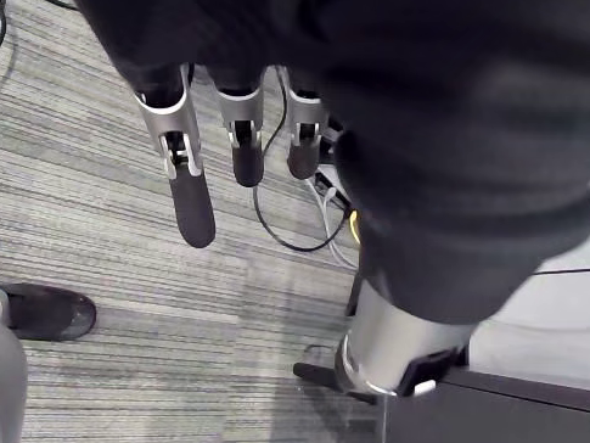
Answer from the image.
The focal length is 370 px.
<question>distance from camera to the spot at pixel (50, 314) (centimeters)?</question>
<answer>The camera is 45.5 cm from the spot at pixel (50, 314).</answer>
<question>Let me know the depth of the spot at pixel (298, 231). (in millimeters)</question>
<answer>718 mm or so.</answer>
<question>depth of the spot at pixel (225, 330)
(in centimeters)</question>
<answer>61.0 cm.</answer>
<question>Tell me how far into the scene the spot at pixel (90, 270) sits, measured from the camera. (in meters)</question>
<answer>I'd say 0.517 m.</answer>
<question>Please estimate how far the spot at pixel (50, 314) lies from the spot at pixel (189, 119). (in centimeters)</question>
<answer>Straight line: 45.5 cm.</answer>
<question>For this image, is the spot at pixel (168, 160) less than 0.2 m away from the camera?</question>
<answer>yes</answer>
